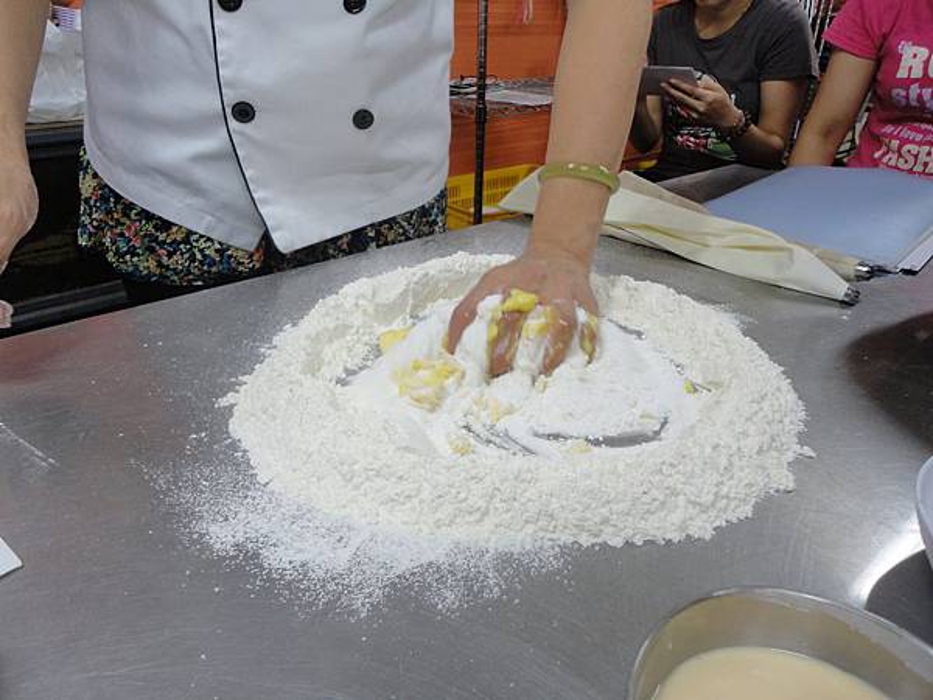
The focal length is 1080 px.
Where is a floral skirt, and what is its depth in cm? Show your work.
Location: (212, 257)
Endpoints: (78, 238), (442, 232)
Apparent size = sqrt((442 - 78)^2 + (238 - 232)^2) = 364 px
Physical size ≈ 34.4 cm
Depth = focal length * physical size / apparent size = 1080 * 34.4 / 364 = 102.1 cm
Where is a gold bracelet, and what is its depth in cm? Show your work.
Location: (582, 175)
Endpoints: (541, 168), (621, 181)
Apparent size = sqrt((621 - 541)^2 + (181 - 168)^2) = 81 px
Physical size ≈ 7.1 cm
Depth = focal length * physical size / apparent size = 1080 * 7.1 / 81 = 94.7 cm
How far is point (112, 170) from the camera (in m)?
0.992
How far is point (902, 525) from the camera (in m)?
0.745
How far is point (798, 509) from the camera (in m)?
0.754
